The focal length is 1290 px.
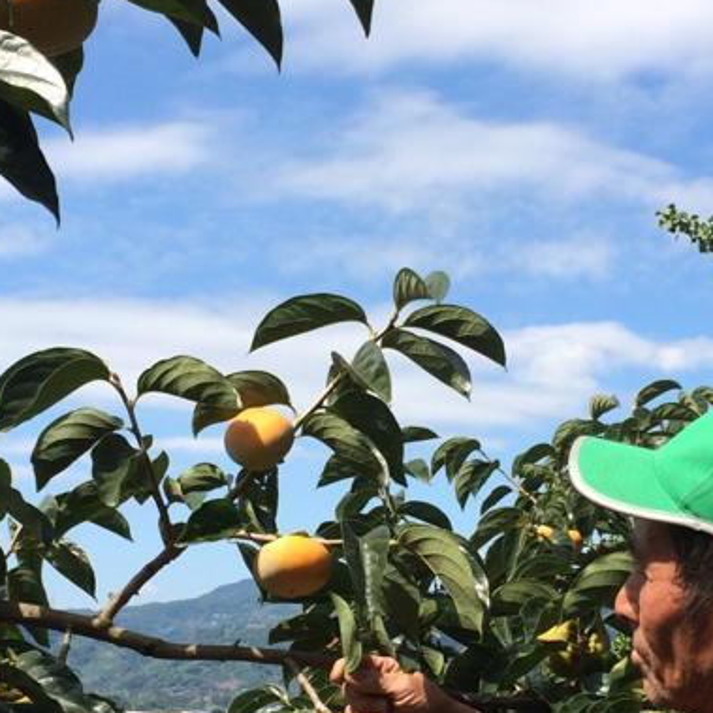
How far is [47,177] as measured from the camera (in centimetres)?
92

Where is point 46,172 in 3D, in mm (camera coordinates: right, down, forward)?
(-217, -129, 920)

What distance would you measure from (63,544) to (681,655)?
106 cm

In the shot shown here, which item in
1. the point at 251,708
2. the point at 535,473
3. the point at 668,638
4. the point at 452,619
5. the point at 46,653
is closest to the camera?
the point at 668,638

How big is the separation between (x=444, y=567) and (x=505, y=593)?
38 centimetres

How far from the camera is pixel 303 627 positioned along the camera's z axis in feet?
6.33

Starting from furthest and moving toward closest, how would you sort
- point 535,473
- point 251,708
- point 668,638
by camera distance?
point 535,473 → point 251,708 → point 668,638

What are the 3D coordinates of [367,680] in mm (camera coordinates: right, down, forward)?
(15, 427, 1691)

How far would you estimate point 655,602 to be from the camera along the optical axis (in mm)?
1369

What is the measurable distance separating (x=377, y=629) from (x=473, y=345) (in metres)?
0.46

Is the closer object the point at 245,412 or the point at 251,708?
the point at 245,412

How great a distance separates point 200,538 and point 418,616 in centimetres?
31

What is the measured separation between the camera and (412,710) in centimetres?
170

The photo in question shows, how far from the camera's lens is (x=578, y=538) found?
2.67 meters

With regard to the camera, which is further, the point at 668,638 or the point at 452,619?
the point at 452,619

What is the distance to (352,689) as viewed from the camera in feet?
5.60

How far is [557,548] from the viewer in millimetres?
2438

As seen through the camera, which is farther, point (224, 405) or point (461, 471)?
point (461, 471)

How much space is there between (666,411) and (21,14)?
212 cm

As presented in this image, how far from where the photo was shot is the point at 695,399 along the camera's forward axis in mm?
2875

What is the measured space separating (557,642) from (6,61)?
1545 millimetres

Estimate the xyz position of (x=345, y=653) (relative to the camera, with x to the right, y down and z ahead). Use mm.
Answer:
(-14, 368, 1590)

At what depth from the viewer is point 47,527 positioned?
1.56 m
